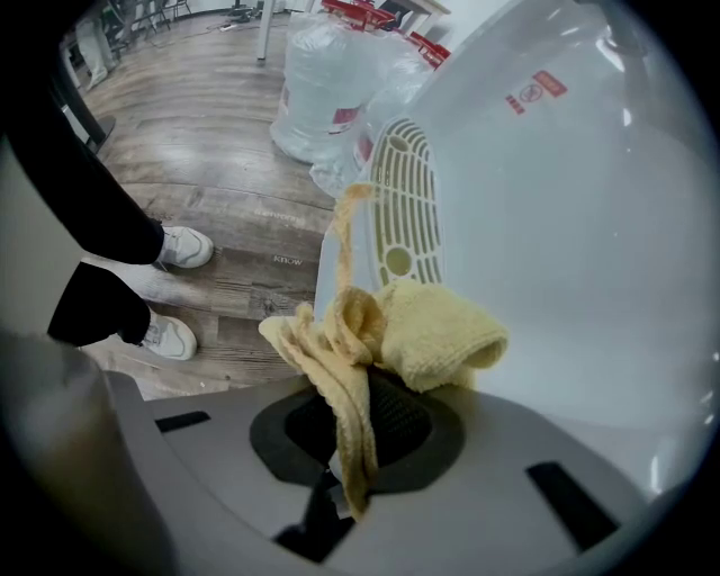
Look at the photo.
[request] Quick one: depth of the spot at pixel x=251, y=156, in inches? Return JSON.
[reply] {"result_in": 17.6}
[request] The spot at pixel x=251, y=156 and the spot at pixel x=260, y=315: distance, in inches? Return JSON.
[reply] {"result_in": 21.4}
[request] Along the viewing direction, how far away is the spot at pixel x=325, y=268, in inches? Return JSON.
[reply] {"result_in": 18.1}
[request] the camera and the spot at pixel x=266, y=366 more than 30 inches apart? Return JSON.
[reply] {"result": false}
